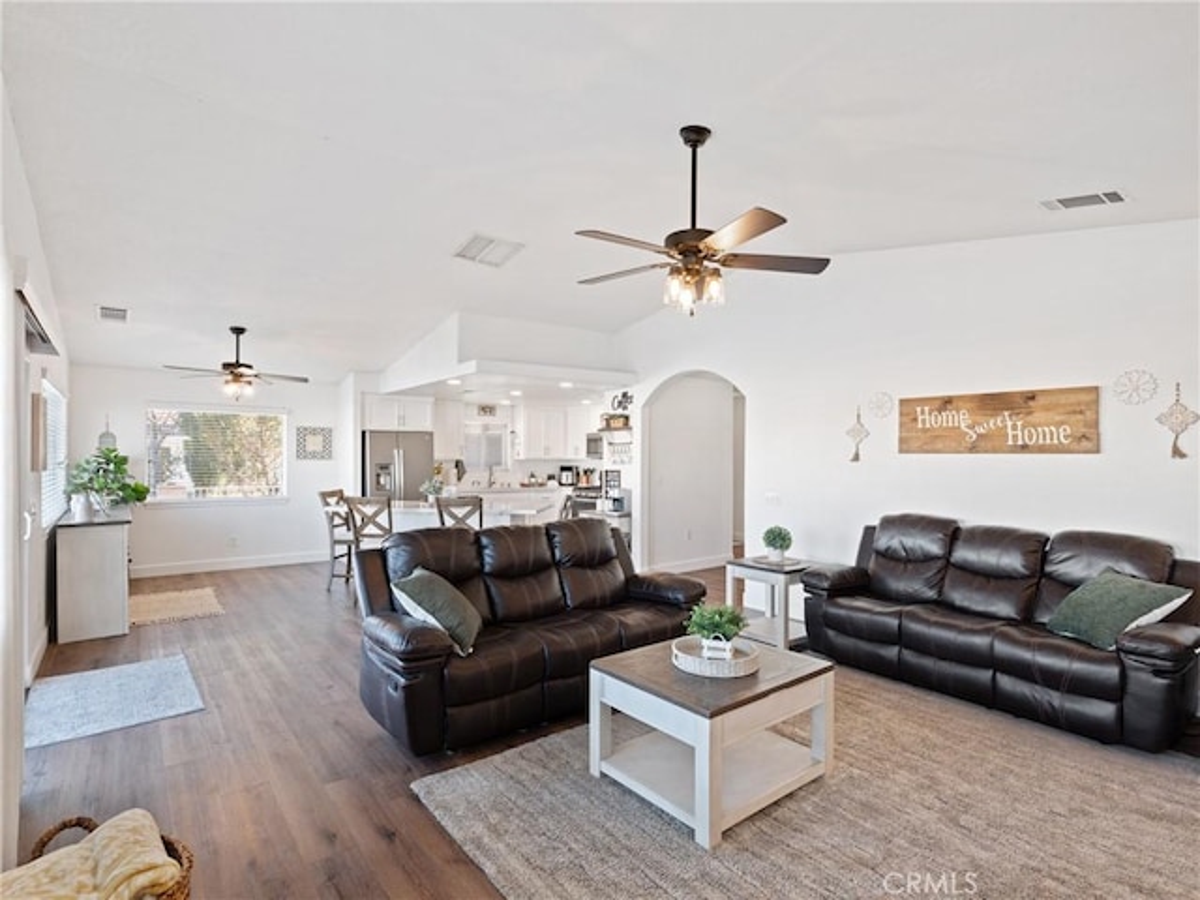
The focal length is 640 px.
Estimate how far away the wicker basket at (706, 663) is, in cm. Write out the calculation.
Opposite edges: (670, 654), (759, 662)
True span ≈ 39.1 cm
Span in pixels = √((759 − 670)² + (662 − 654)²) = 89 px
Distance = focal length × true span / span in pixels = 640 × 39.1 / 89 = 281.2 cm
